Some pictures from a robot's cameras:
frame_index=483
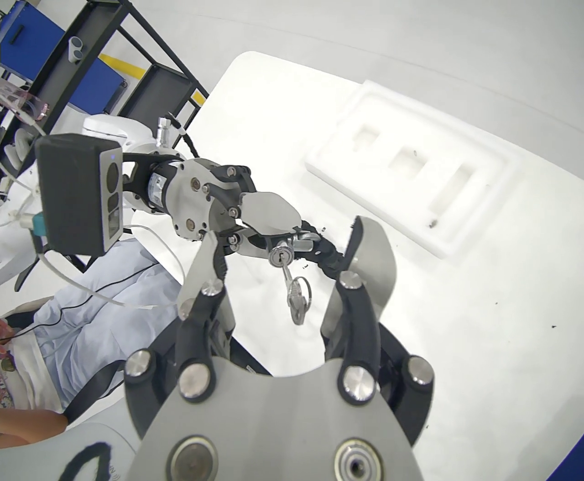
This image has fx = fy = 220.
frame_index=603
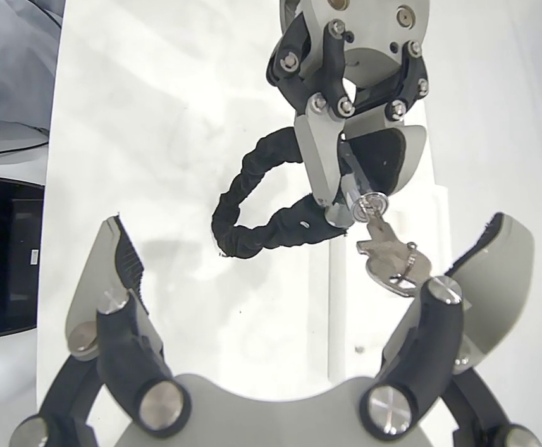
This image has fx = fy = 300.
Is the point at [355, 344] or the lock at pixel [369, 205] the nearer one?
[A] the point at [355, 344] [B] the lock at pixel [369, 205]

B

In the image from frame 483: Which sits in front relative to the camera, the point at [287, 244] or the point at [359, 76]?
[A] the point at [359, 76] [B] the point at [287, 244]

B

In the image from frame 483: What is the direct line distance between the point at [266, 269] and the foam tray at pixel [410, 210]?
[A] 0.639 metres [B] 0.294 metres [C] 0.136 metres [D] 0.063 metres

B

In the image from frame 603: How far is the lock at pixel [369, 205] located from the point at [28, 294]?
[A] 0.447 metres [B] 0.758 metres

B

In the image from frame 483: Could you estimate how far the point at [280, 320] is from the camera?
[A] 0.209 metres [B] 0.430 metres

B

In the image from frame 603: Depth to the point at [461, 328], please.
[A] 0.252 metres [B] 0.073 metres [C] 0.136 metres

B

